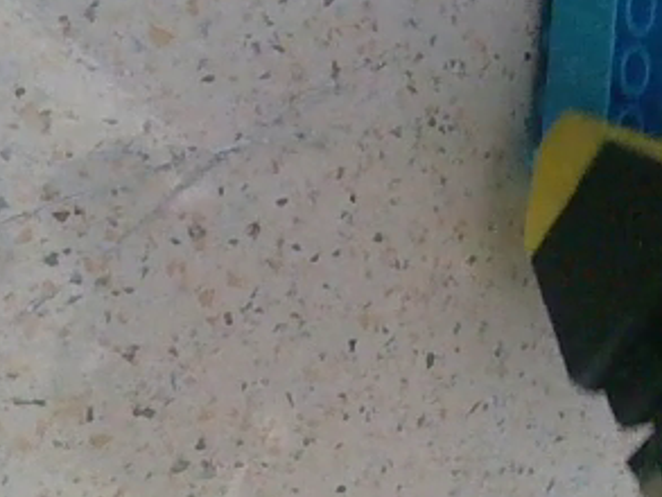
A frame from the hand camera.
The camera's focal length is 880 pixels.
Identify whichever of the surface at 265,471 and the surface at 134,281 lies farther from the camera. Answer in a sentence.
Answer:
Between the surface at 265,471 and the surface at 134,281, the object deeper in the scene is the surface at 265,471.
How much distance separates the camera from the surface at 12,358? Answer in a sentence.
Answer:
The photo places the surface at 12,358 at a depth of 15.9 cm.
How far into the scene is the surface at 68,269, counting from the camera? Answer in a sentence.
Answer:
From where the picture was taken, the surface at 68,269 is about 16.4 cm away.
From this vantage point, how far off is the surface at 299,7? Answer in a sentence.
Answer:
Judging by eye, the surface at 299,7 is 18.8 cm from the camera.
what's the real distance the surface at 134,281 to the surface at 12,358
Answer in a sentence.
Answer:
The vector from the surface at 134,281 to the surface at 12,358 has a length of 2.7 cm.
What's the camera depth reading for the surface at 159,371? Answer in a sentence.
Answer:
The camera is separated from the surface at 159,371 by 17.9 cm.
